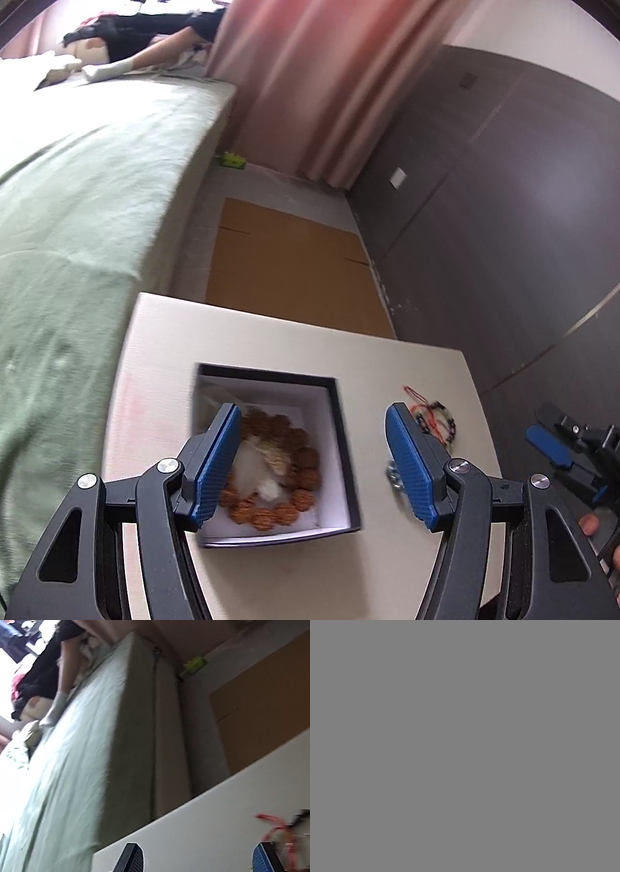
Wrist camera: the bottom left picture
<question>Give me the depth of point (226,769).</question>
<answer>94.0 centimetres.</answer>
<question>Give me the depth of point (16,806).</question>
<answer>116.1 centimetres.</answer>
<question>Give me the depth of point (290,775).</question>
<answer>24.2 centimetres.</answer>
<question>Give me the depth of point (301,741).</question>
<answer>25.3 centimetres.</answer>
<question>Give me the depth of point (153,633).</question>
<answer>150.5 centimetres.</answer>
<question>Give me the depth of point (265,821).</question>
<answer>23.4 centimetres.</answer>
